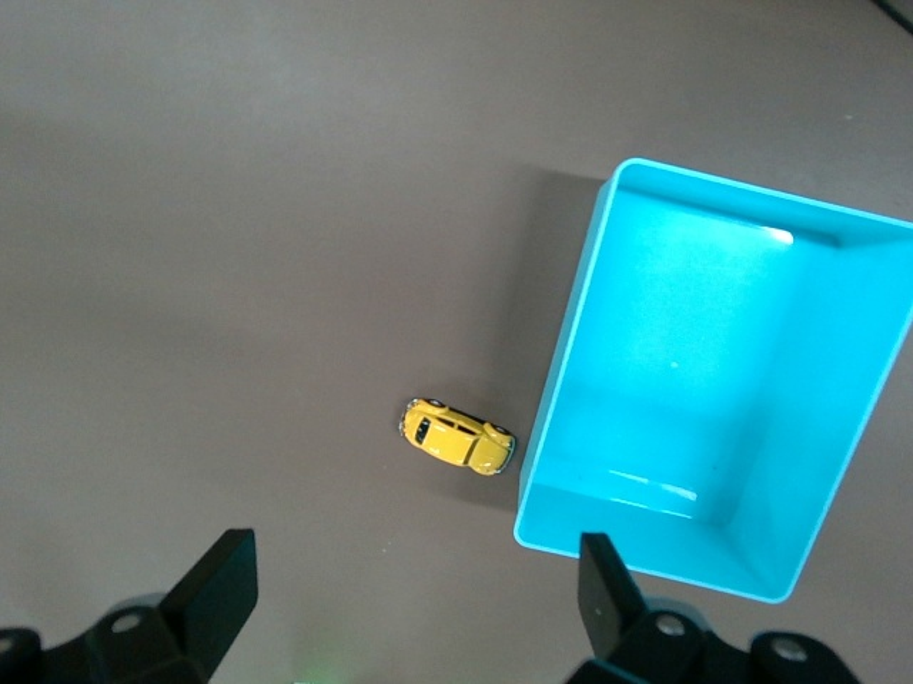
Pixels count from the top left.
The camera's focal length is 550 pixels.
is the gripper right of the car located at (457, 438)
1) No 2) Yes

1

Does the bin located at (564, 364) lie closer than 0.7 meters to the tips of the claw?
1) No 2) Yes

2

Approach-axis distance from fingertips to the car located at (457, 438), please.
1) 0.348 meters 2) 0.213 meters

1

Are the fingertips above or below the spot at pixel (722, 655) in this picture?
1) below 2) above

2

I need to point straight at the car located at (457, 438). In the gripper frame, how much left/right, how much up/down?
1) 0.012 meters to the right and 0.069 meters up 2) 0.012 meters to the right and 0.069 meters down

2

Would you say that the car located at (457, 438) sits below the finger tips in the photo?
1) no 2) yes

1

